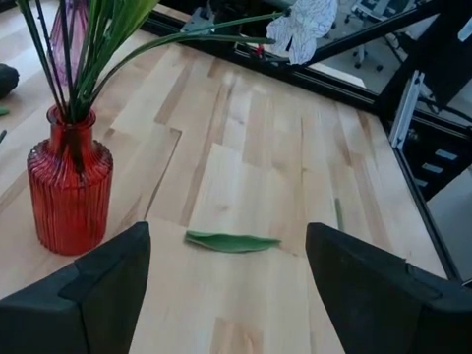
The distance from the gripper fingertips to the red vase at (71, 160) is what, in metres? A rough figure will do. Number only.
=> 0.15
